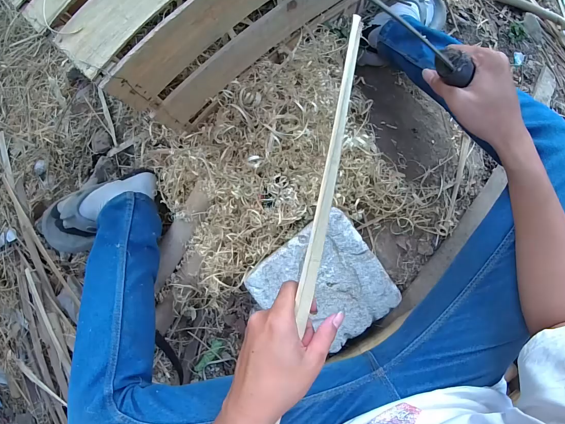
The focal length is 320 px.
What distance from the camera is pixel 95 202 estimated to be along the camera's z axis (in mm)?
503

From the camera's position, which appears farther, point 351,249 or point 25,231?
point 25,231

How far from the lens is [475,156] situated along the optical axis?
573 millimetres

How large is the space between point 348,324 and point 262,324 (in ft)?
0.89

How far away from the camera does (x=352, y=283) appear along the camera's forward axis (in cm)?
48.7

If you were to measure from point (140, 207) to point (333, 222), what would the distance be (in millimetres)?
320

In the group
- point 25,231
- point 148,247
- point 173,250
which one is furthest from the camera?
point 25,231

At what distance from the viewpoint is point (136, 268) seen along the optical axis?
43.2 centimetres

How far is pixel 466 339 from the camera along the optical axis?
323 mm

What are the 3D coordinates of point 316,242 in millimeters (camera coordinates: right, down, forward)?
(31, 27, 288)

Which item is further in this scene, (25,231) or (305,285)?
(25,231)

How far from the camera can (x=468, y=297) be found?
0.33m

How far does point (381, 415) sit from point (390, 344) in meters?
0.12

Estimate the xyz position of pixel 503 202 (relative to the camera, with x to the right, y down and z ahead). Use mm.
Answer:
(290, -23, 340)

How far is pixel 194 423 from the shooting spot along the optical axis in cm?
30.1

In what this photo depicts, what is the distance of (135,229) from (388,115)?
1.662 feet

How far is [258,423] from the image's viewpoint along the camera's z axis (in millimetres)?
228

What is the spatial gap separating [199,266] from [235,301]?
3.91 inches

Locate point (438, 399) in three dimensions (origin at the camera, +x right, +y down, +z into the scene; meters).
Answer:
(0.192, 0.214, 0.293)

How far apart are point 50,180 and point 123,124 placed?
0.24 meters

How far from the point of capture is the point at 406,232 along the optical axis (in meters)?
0.58

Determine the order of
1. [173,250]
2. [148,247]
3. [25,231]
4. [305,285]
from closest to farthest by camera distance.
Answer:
[305,285], [148,247], [173,250], [25,231]
